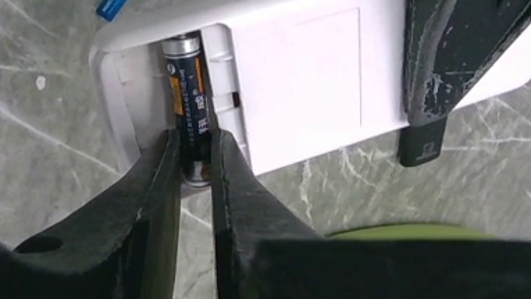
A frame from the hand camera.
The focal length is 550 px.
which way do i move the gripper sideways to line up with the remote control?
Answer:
Right
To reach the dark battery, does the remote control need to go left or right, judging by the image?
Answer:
Left
